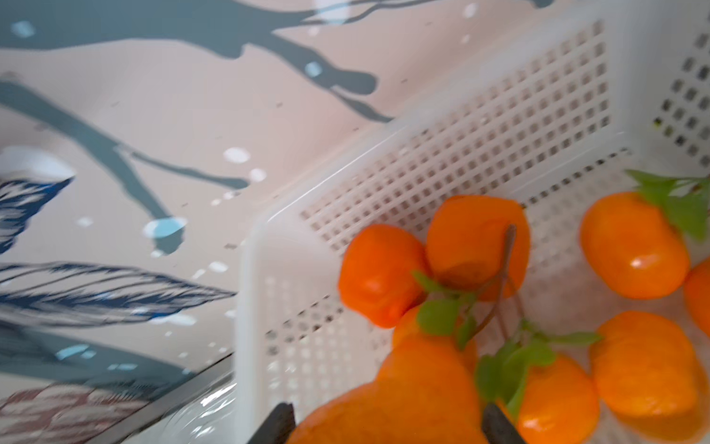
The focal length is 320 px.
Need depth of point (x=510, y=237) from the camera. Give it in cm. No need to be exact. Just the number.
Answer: 19
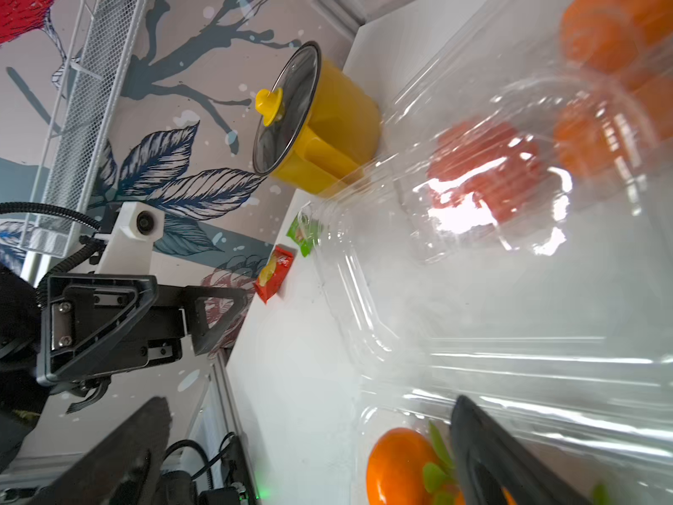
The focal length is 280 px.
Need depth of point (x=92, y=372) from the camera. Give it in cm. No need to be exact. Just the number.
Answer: 18
